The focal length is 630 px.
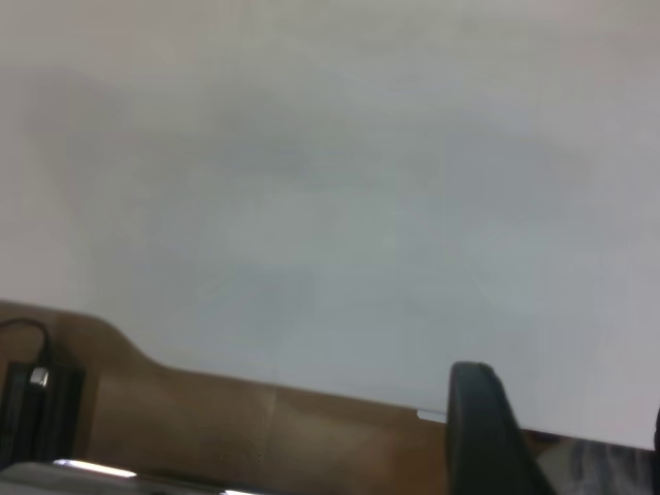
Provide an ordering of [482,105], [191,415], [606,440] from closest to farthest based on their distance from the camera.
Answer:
1. [606,440]
2. [482,105]
3. [191,415]

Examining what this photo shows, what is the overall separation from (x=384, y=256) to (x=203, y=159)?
0.466 feet

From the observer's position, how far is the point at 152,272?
417 mm

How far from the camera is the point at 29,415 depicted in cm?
150.8

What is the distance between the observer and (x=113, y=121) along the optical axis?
1.460 ft

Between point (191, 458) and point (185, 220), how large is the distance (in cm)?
119.4

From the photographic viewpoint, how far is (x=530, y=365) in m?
0.393

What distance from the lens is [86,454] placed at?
1501 millimetres

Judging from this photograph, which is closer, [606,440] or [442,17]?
[606,440]

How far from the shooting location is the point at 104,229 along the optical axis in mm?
426

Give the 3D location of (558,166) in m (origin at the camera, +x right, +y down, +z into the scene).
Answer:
(0.157, -0.058, 0.424)

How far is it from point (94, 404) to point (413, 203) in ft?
4.366

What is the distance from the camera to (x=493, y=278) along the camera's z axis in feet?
1.335

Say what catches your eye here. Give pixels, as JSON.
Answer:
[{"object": "cable", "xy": [44, 351]}]

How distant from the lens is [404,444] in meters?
1.463

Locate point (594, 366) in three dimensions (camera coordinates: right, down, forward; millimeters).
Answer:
(167, 70, 391)

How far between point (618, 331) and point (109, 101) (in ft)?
1.229

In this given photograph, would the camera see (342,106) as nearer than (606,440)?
No
